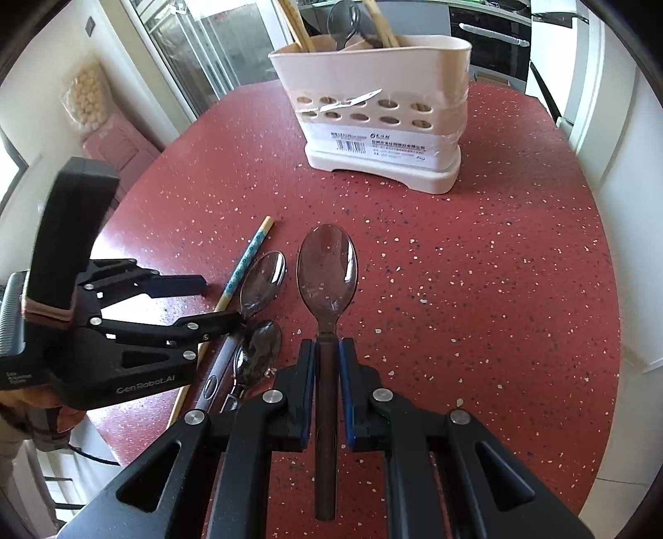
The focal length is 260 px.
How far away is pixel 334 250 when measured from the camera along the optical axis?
143 mm

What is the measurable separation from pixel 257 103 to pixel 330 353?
1.694 feet

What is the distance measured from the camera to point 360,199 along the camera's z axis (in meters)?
0.218

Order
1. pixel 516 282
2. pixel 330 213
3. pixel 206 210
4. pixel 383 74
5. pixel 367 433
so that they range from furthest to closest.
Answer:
pixel 206 210 > pixel 330 213 > pixel 516 282 > pixel 383 74 > pixel 367 433

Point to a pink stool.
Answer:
(120, 141)

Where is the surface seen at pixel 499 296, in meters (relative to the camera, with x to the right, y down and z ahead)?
(0.124, 0.009, 0.151)

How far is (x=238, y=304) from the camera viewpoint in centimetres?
19.7

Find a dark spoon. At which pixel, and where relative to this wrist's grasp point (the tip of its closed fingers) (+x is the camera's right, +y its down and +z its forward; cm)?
(327,265), offset (0.1, -4.6, 1.1)

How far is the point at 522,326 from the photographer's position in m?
0.136

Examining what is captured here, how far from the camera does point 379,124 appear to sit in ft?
0.548

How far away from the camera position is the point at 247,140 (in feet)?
1.073

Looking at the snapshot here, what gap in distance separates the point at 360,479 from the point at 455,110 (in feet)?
0.828

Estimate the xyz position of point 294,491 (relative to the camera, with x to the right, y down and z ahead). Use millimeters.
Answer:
(-19, 134, 124)

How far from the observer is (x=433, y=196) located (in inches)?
7.95

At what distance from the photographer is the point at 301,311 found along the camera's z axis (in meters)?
0.182

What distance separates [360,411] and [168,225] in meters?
0.317

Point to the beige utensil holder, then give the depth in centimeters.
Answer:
[373, 112], 15.9 centimeters

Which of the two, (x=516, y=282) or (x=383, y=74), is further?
(x=516, y=282)

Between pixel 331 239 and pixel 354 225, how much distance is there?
66 mm
